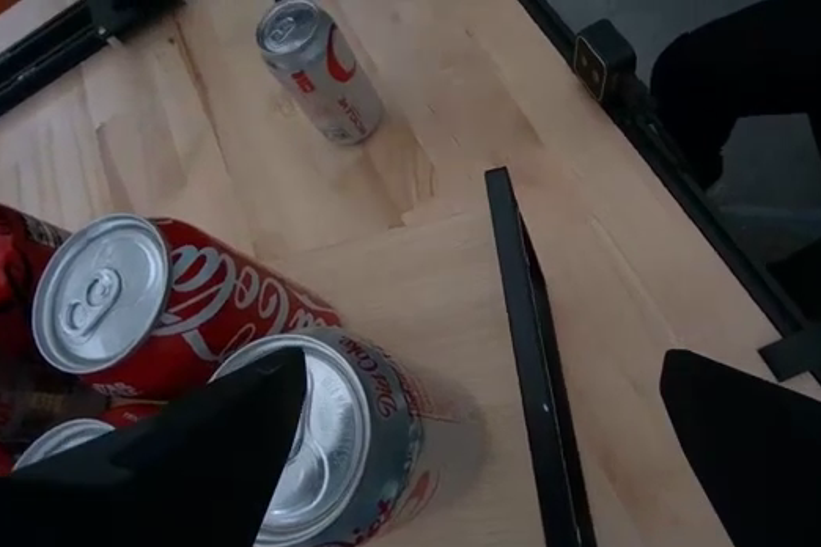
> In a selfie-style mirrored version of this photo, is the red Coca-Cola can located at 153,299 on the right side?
yes
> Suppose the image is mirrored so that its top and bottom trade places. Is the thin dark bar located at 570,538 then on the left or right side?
right
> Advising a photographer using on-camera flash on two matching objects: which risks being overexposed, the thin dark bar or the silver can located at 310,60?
the thin dark bar
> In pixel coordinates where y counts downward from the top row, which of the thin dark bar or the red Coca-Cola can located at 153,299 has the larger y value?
the thin dark bar
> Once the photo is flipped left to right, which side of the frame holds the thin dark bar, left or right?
left
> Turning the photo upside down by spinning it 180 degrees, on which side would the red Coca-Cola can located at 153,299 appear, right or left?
right
